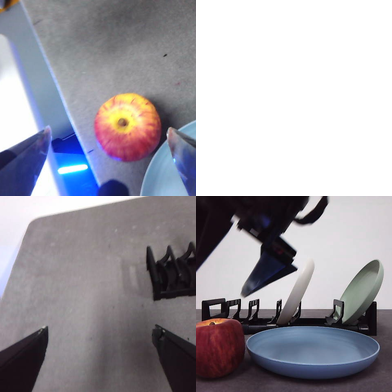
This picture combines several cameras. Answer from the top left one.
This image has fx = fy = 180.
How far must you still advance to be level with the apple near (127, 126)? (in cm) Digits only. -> 4.0
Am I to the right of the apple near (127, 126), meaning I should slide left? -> No.
